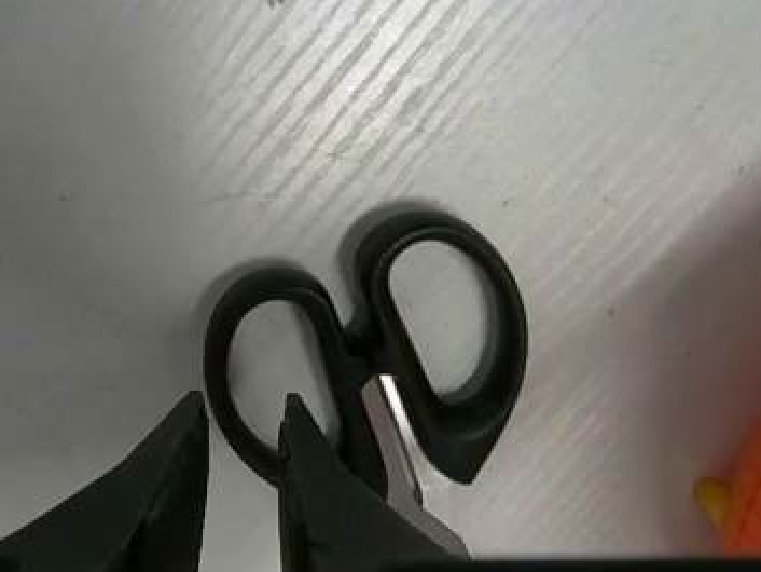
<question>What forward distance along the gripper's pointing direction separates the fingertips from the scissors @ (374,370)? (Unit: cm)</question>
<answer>Still 1.7 centimeters.</answer>
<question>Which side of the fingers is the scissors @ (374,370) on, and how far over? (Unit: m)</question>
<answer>Approximately 0.026 meters right.</answer>
